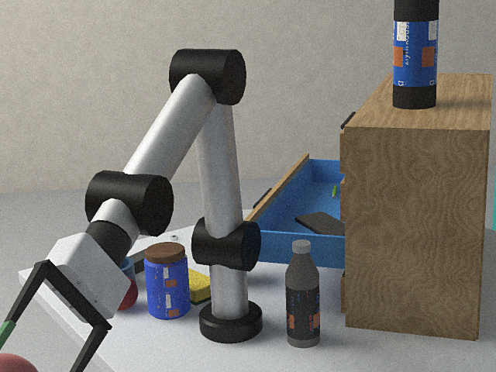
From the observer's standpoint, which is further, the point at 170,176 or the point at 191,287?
the point at 191,287

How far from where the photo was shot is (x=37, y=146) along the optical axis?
14.437ft

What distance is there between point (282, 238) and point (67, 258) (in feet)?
1.683

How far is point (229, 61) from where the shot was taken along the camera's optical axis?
1.130 metres

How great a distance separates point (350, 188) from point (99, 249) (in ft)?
1.547

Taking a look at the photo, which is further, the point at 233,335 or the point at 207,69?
the point at 233,335

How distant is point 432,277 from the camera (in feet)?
4.083

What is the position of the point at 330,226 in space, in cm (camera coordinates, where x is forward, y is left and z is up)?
(148.2, -16.2, -8.0)

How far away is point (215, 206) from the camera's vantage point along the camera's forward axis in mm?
1222

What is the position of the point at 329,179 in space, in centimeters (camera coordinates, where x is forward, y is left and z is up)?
(177.9, -19.3, 1.6)

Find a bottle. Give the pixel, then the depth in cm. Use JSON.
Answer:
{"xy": [302, 297], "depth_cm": 122.9}

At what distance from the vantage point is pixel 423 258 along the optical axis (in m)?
1.239

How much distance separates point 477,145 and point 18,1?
353.5 centimetres

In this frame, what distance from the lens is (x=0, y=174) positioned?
14.552ft

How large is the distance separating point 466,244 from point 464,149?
0.519 feet

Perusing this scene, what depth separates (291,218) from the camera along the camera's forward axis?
1562mm

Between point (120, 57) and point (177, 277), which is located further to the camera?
point (120, 57)

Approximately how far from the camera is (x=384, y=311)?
4.231 feet
